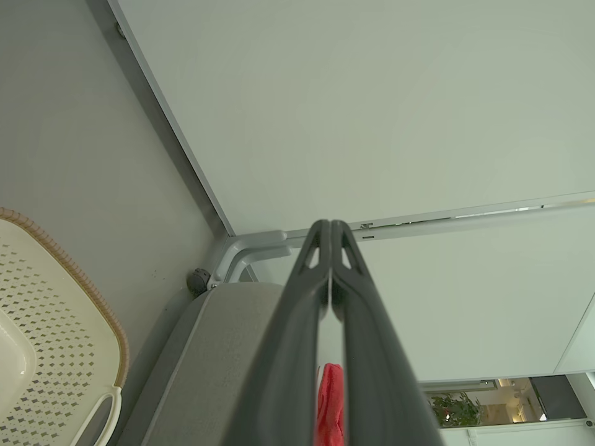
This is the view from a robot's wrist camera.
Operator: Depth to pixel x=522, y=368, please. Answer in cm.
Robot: 126.7 cm or so.
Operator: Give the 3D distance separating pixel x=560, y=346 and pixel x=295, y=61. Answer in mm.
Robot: It's about 1458 mm.
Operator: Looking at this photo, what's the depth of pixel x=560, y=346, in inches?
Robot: Depth: 44.8 in.
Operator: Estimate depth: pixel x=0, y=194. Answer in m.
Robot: Roughly 0.449 m from the viewpoint.
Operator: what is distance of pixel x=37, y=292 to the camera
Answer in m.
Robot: That's 0.410 m.
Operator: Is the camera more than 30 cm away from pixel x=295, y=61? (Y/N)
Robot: Y
